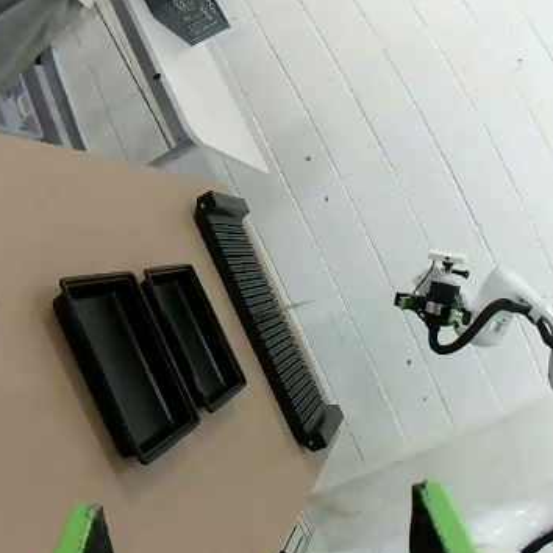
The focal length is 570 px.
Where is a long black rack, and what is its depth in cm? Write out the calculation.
Pixel: (264, 321)
Endpoints: (211, 192), (326, 445)
Span in pixels = √((326 - 211)² + (445 - 192)²) = 278 px
Real span ≈ 47.9 cm
Depth = focal length × real span / span in pixels = 570 × 47.9 / 278 = 98.2 cm
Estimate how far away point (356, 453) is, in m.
2.172
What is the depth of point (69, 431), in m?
0.469
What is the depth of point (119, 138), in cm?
236.3
